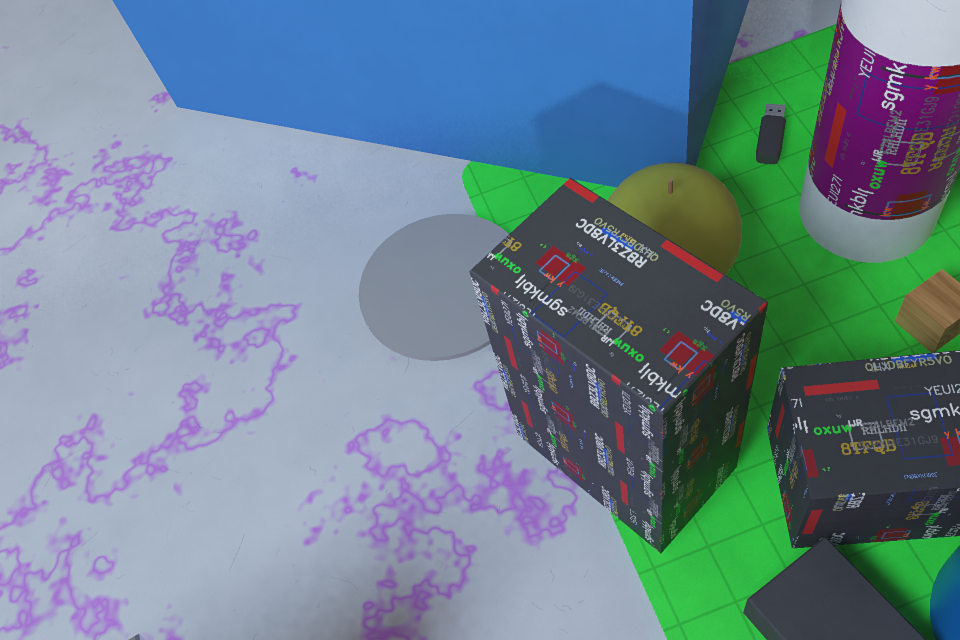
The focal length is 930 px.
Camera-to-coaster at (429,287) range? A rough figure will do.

Depth: 568 millimeters.

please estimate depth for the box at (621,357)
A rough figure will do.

Depth: 345 millimeters.

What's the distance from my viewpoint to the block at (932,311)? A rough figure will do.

Somewhere near 483 millimeters.

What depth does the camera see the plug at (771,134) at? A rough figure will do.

Depth: 581 millimeters.

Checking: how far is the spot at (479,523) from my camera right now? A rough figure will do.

It's 492 millimeters away.

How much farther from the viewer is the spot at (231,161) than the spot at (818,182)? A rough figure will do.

147 millimeters farther.

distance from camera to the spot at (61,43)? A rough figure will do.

Approximately 761 millimeters.

